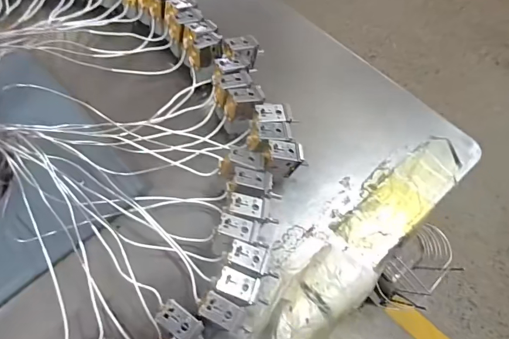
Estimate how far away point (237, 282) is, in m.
0.35
